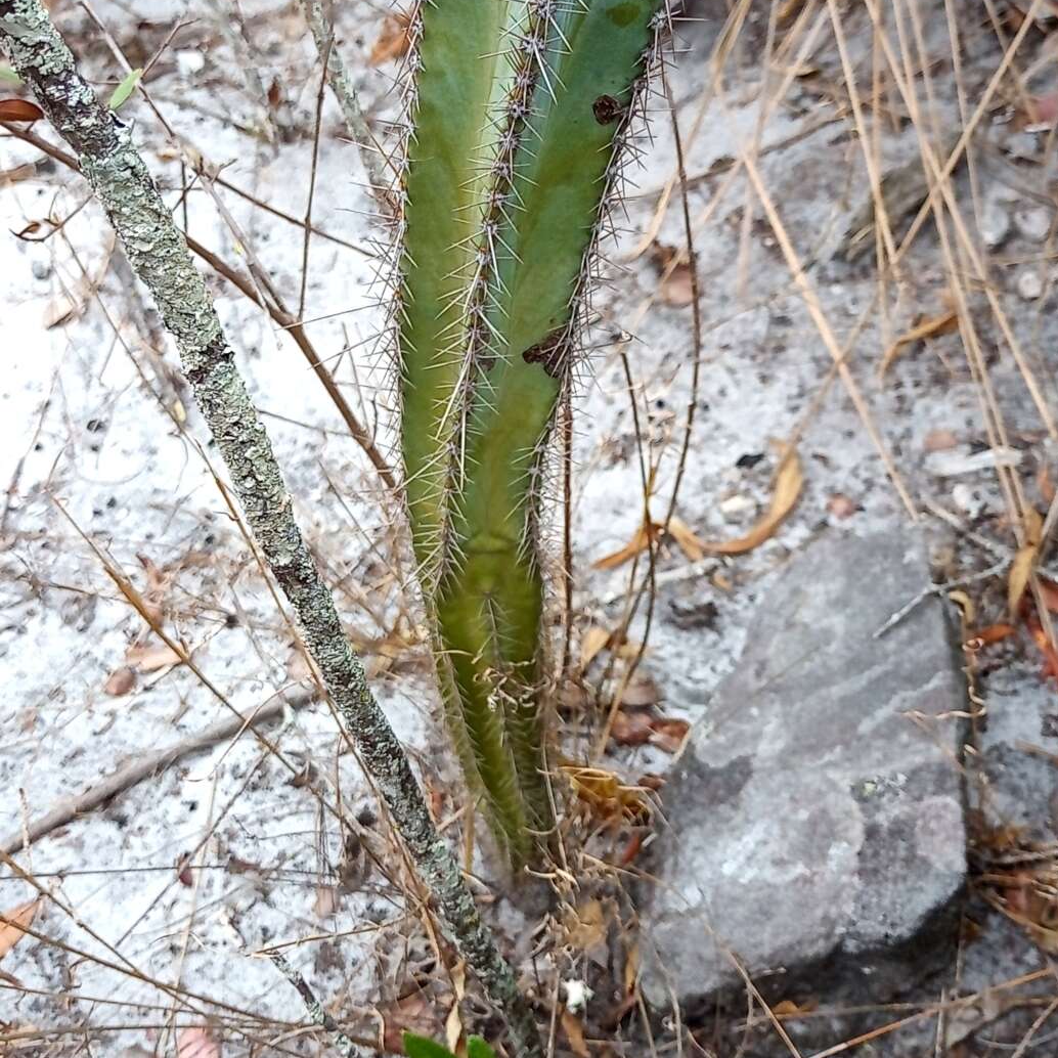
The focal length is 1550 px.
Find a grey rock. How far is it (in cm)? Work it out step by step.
Location: (814, 784)
Endpoints: (739, 989), (911, 528)
Size in pixels = √((911 - 739)² + (989 - 528)²) = 492 px
Actual size ≈ 14.0 cm
Distance from the camera = focal length × actual size / size in pixels = 1550 × 14.0 / 492 = 44.1 cm
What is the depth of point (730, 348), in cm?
59.4
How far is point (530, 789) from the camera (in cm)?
41.5
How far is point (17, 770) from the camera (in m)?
0.505
